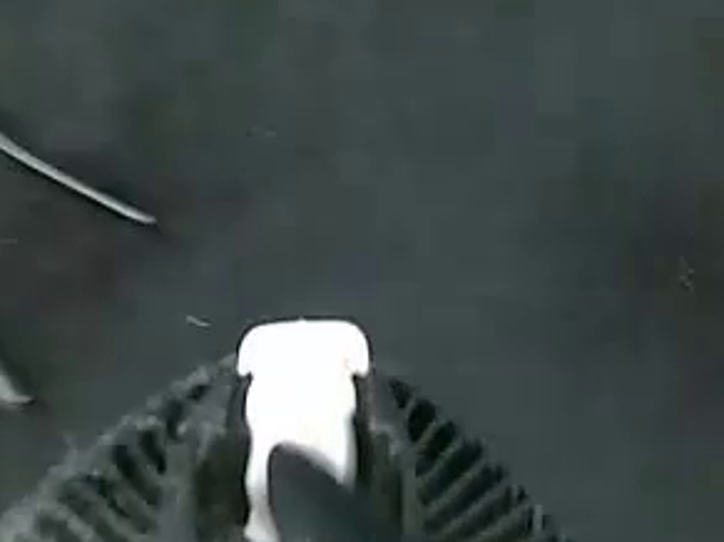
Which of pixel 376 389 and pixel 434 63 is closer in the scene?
pixel 376 389

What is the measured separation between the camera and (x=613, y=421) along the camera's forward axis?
215mm

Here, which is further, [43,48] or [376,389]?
[43,48]

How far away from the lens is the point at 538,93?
22.0 centimetres

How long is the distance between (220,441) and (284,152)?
0.111 m

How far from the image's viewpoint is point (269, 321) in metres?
0.217

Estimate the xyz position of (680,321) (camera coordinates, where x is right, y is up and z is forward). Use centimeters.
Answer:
(6.1, -1.0, 21.7)

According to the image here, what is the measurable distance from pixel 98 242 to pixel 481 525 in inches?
5.24

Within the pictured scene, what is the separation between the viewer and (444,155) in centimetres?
21.9

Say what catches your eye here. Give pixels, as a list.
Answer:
- white plug (304, 384)

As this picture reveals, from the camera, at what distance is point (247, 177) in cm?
21.9

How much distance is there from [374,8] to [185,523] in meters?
0.140

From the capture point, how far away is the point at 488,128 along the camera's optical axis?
0.219 meters

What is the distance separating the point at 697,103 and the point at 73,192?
0.402 ft

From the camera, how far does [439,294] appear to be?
8.54 inches

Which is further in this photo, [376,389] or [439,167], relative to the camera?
[439,167]

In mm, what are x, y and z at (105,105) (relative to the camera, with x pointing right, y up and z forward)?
(-50, 32, 220)

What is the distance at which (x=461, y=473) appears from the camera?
11.1 cm
